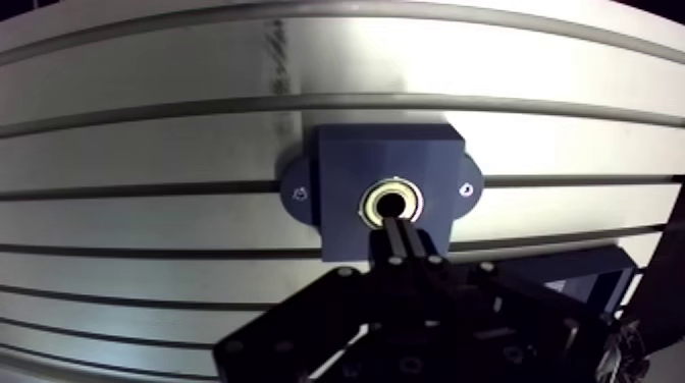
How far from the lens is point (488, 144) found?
0.709 ft

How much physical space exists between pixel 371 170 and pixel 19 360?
46.1 cm

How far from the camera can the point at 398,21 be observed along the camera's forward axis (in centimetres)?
18.1

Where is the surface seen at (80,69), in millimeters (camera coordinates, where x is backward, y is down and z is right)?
(-184, -72, -143)

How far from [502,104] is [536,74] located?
28 mm

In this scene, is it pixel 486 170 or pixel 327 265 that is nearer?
pixel 486 170

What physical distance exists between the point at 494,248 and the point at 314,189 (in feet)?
0.455

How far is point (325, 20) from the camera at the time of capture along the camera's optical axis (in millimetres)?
180

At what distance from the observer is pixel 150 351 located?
12.01 inches

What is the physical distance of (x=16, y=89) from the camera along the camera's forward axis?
185 mm

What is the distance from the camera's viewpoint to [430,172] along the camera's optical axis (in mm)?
197

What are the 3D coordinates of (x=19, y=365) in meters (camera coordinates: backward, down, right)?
(-0.327, 0.203, -0.368)

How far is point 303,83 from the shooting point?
196mm

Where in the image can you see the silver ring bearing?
[372, 199]

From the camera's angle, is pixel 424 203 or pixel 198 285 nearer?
pixel 424 203

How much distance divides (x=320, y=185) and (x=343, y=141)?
0.026 meters

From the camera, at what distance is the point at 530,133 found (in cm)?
21.2

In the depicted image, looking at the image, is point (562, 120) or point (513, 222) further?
point (513, 222)
